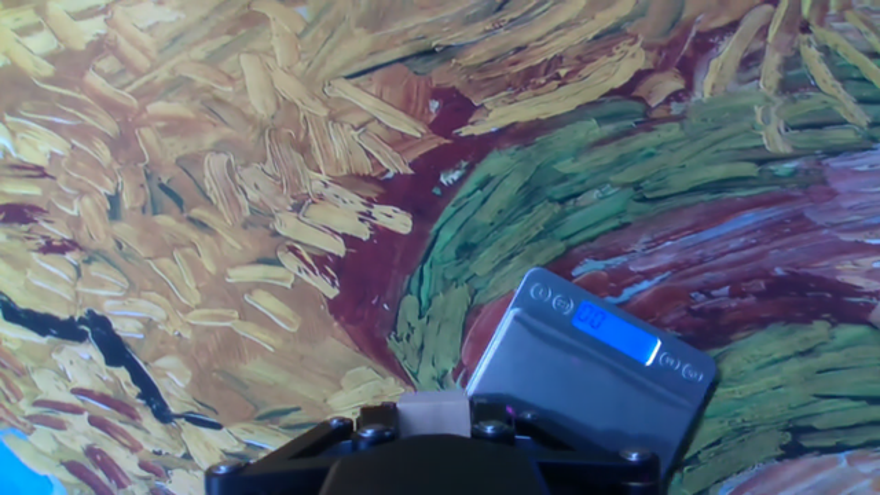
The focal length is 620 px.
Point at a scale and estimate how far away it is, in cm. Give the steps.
Position in the image: (579, 363)
Edges: (498, 328), (692, 425)
Span in pixels = √((692 - 498)² + (425 - 328)²) = 217 px
Real span ≈ 10.5 cm
Depth = focal length × real span / span in pixels = 620 × 10.5 / 217 = 30.0 cm
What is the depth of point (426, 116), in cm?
33.4
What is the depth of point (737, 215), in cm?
32.6
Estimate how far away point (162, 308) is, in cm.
32.9
